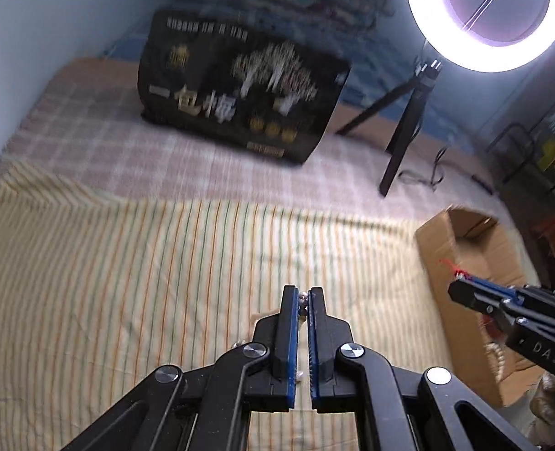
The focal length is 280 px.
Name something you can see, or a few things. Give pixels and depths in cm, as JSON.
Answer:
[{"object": "box", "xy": [450, 232], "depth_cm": 28.3}]

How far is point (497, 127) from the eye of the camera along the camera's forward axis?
5.554ft

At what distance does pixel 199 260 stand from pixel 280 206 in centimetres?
10.7

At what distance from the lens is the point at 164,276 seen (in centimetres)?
23.1

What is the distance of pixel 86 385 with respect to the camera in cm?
15.7

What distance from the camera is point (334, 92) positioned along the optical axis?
11.30 inches

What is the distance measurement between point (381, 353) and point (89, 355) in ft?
0.880

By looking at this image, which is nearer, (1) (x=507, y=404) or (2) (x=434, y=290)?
(1) (x=507, y=404)

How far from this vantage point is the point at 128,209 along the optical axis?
0.246m

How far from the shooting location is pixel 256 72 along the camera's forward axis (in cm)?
27.6

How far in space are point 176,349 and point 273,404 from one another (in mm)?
167

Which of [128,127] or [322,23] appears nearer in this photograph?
[128,127]

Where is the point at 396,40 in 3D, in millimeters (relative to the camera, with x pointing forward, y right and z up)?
(1238, 649, 1054)

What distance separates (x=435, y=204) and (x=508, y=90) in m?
2.002

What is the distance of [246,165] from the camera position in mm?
331

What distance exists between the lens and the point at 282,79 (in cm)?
28.0

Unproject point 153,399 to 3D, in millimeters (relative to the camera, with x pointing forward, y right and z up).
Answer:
(53, -30, -41)

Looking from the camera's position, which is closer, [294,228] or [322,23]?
[294,228]
